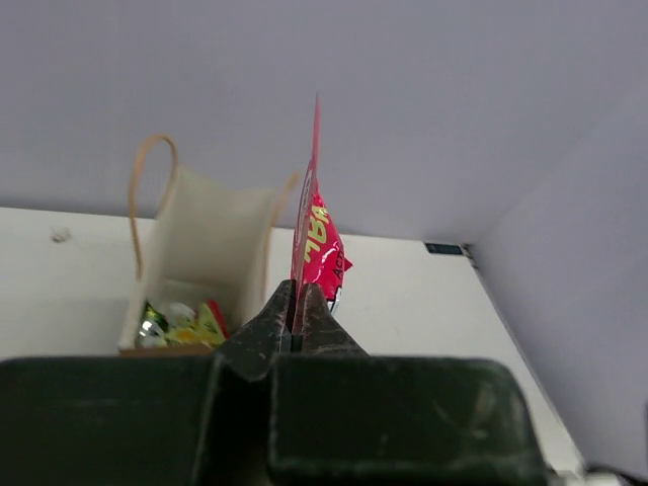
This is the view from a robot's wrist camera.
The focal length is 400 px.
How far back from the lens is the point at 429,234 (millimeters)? 917 millimeters
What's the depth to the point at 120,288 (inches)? 23.2 inches
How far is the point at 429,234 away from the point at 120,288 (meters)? 0.649 meters
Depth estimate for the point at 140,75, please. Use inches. 19.9 inches
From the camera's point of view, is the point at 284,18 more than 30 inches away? no
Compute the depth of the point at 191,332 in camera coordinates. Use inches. 18.4 inches
